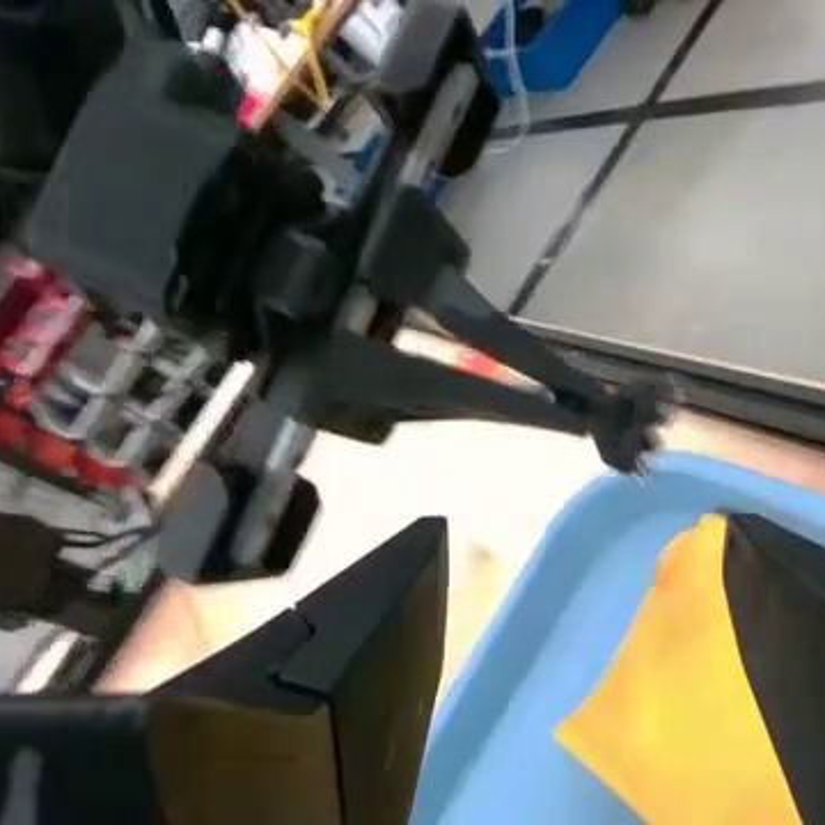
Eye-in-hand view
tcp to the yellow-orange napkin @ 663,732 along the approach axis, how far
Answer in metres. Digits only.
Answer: 0.120
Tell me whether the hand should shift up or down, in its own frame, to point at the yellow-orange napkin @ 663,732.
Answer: down
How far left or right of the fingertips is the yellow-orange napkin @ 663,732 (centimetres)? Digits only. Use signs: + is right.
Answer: 4.6
